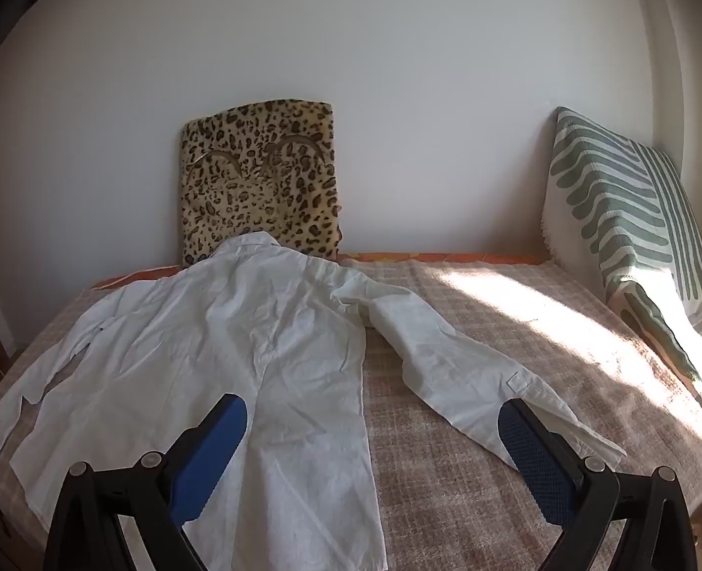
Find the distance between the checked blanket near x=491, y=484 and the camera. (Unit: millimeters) 189
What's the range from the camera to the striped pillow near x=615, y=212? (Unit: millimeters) 452
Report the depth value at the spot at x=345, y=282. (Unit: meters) 0.507
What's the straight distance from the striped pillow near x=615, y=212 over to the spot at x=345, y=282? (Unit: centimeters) 59.7
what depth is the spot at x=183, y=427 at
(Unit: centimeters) 25.7
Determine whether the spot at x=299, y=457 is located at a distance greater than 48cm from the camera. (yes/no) No
